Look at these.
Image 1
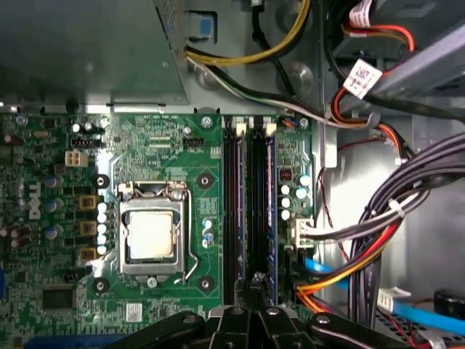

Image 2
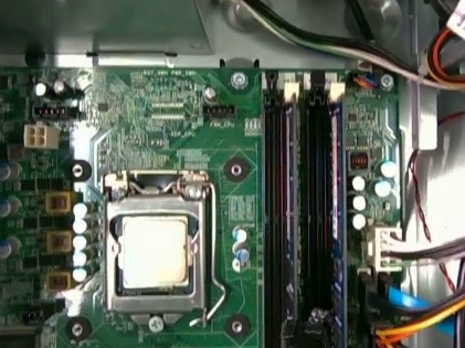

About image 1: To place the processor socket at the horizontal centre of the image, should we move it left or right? right
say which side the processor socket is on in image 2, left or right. left
